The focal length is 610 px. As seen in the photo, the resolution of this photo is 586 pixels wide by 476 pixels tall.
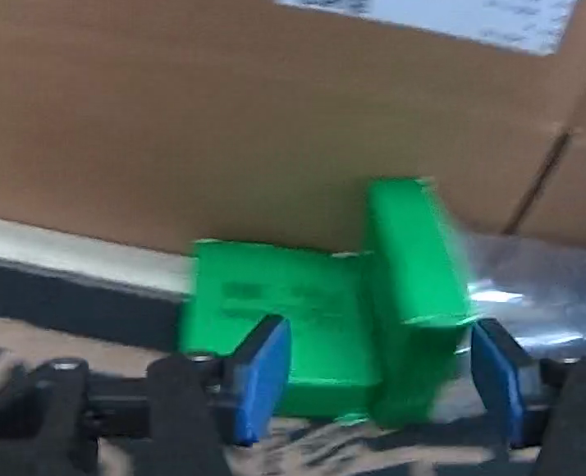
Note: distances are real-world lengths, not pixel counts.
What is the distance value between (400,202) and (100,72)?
0.101 m

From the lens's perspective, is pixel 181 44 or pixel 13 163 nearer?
pixel 181 44

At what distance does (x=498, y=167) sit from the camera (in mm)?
191

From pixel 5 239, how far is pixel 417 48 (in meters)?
0.169

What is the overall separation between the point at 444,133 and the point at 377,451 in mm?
105

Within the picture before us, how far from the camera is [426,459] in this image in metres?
0.192

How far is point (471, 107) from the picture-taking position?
174 mm

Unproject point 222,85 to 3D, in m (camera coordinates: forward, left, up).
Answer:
(0.174, 0.021, 0.044)

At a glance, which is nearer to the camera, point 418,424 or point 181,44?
point 181,44

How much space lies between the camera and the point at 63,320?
8.00 inches

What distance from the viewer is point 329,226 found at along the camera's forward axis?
0.216 meters

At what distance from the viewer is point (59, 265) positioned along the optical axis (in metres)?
0.220

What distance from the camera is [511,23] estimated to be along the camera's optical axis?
0.152 meters

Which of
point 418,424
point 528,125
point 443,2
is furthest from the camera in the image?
point 418,424

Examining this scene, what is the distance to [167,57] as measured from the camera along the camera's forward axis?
0.168m

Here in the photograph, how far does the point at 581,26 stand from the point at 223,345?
5.60 inches

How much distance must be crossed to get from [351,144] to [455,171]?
36 mm

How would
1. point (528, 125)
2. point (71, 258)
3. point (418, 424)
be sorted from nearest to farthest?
point (528, 125)
point (418, 424)
point (71, 258)

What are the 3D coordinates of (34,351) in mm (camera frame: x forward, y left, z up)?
(192, 88, -39)

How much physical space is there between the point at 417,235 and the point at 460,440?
76mm

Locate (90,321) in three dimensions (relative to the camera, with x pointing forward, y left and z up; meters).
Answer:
(0.205, 0.071, -0.030)

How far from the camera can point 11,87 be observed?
0.178 metres
